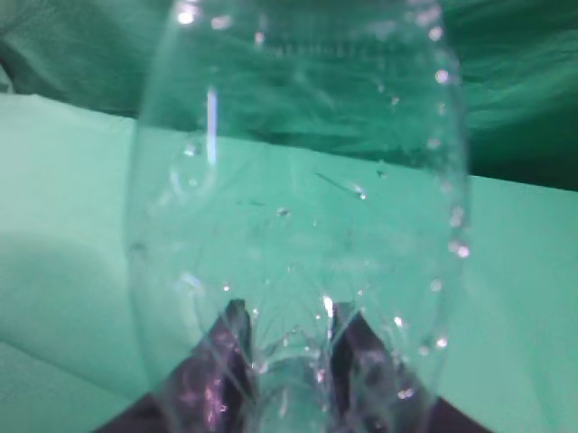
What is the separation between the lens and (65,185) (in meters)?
0.482

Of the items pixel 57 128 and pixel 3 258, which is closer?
pixel 3 258

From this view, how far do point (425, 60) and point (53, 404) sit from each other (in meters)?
0.409

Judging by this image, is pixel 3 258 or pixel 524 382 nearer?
pixel 524 382

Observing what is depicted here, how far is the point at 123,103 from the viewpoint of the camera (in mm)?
660

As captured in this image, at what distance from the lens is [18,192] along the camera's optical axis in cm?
46.9

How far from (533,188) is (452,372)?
0.763 ft

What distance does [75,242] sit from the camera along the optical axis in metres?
0.404

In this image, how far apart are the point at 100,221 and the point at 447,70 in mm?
364

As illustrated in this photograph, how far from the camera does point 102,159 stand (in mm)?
527

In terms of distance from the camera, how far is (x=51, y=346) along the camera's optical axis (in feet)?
1.008

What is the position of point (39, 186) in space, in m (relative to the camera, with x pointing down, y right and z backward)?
(-0.015, -0.270, -0.479)

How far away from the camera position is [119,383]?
0.278m

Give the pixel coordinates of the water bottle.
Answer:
(298, 207)

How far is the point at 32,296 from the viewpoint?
349 mm

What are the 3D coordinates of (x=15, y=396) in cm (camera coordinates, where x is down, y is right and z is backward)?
(12.2, -17.1, -27.6)

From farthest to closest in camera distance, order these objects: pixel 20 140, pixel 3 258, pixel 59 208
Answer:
pixel 20 140 → pixel 59 208 → pixel 3 258

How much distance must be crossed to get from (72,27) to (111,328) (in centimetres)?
46.9
